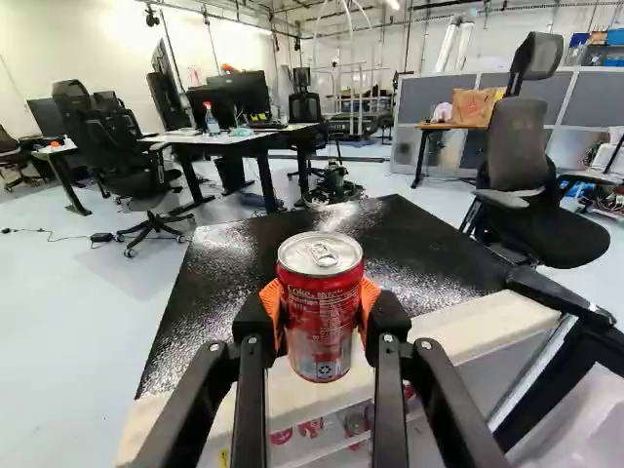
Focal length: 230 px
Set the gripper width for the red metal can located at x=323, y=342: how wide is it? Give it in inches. roughly 1.9 inches
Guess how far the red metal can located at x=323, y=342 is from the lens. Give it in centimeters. About 15.7 centimeters.
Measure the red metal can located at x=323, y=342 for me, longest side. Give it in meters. I make the red metal can located at x=323, y=342 about 0.112 meters.
